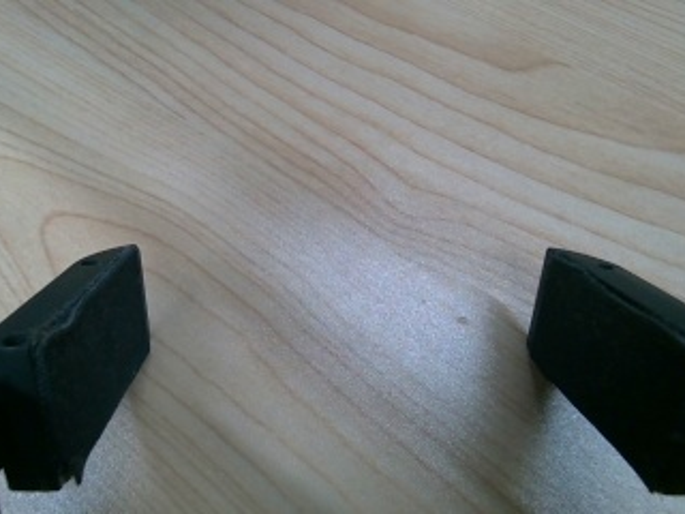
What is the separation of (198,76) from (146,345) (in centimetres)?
8.1

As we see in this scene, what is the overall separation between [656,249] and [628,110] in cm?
4.5

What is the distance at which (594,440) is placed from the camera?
0.320 ft

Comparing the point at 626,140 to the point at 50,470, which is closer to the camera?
the point at 50,470

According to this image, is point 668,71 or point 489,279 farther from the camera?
point 668,71

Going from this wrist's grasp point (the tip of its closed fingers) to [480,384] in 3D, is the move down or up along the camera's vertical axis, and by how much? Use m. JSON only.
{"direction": "down", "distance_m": 0.018}

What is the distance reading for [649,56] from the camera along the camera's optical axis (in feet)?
0.49

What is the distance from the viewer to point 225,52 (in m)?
0.14

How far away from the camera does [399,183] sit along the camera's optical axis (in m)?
0.12

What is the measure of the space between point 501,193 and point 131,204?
9.4cm

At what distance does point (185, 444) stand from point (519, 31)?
15.1 centimetres

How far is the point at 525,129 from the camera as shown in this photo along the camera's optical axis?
0.434ft

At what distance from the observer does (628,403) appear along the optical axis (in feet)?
0.24

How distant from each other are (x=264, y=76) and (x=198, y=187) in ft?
0.14

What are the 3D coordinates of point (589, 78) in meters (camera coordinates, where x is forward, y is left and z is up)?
(0.143, -0.072, 0.053)

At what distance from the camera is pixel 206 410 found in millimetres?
92

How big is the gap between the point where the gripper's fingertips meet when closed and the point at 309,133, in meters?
0.04

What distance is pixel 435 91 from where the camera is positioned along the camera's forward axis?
0.447 ft

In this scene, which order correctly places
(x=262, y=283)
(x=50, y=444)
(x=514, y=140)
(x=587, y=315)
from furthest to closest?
(x=514, y=140)
(x=262, y=283)
(x=587, y=315)
(x=50, y=444)

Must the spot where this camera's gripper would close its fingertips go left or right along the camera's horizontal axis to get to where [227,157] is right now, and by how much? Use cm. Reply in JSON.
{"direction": "left", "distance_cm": 2.9}

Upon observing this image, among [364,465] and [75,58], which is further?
[75,58]

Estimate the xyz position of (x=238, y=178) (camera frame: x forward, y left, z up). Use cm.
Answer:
(11.8, 2.7, 2.0)

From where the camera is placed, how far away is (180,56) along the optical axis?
135 millimetres

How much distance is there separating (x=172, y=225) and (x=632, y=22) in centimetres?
15.6

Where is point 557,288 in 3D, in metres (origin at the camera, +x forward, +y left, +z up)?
(0.086, -0.038, -0.005)

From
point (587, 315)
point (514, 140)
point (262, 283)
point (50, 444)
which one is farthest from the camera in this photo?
point (514, 140)

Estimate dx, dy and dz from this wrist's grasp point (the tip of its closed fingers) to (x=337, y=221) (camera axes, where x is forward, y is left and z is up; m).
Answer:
(0.002, 0.000, 0.017)
